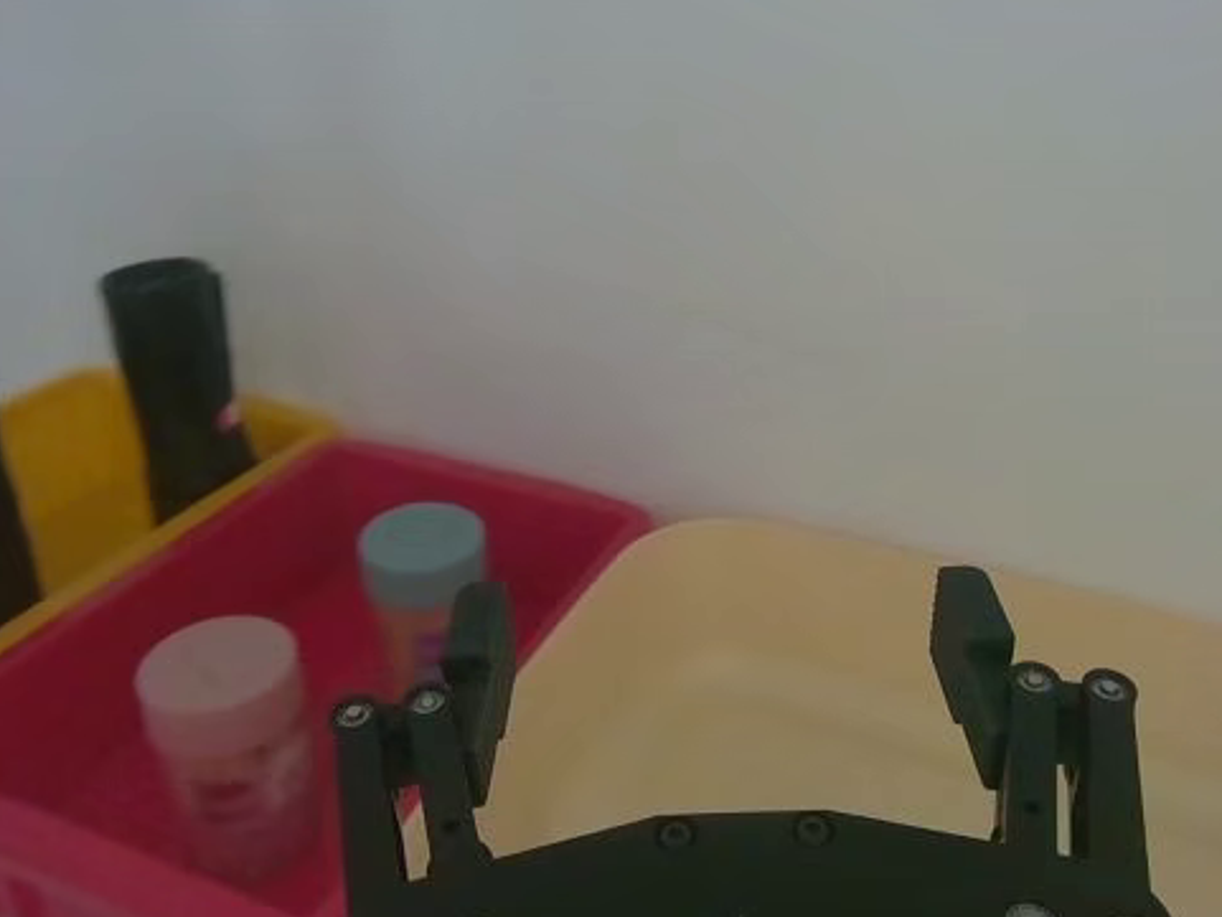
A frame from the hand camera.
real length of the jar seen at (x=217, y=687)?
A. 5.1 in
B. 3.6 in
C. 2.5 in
B
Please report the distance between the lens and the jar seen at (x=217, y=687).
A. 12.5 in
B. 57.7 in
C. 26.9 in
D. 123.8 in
A
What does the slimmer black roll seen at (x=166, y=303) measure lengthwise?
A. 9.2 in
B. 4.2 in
B
